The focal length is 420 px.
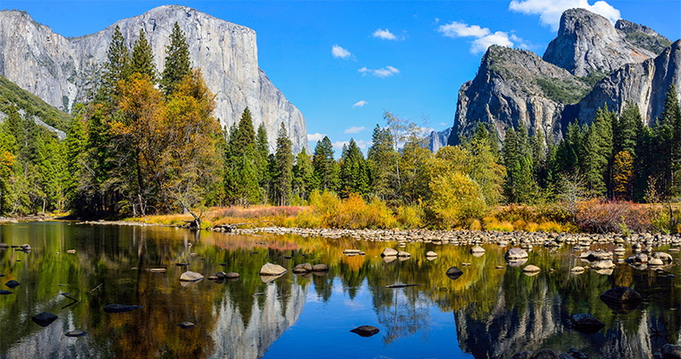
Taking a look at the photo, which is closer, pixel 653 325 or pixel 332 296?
pixel 653 325

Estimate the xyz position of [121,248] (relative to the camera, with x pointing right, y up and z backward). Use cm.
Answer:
(-1087, -340, -2108)

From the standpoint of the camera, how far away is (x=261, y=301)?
10672 millimetres

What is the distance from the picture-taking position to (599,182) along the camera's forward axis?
218ft

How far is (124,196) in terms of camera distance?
147ft

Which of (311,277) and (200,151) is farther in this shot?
(200,151)

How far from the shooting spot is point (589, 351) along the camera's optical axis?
7309 mm

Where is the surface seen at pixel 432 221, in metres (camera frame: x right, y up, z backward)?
(7.27, -3.30, -33.62)

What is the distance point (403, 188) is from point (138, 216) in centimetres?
2771

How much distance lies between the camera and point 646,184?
2591 inches

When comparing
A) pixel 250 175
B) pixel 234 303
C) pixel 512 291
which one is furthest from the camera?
pixel 250 175

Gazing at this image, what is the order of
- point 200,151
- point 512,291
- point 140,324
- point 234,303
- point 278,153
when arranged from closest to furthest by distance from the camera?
point 140,324 → point 234,303 → point 512,291 → point 200,151 → point 278,153

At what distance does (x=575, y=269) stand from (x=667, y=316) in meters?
6.12

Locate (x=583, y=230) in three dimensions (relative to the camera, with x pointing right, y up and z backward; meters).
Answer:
(16.94, -3.53, -29.59)

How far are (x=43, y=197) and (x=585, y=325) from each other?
73208 millimetres

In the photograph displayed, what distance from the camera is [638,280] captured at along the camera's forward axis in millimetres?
13391

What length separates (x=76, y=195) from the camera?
163 feet

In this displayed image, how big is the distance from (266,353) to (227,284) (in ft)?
17.9

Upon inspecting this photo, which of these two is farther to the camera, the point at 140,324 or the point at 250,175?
the point at 250,175

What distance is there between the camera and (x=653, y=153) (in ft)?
217

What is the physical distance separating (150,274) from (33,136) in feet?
262

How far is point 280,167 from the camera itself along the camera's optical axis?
76.2m

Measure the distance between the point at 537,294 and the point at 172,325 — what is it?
9.32 metres
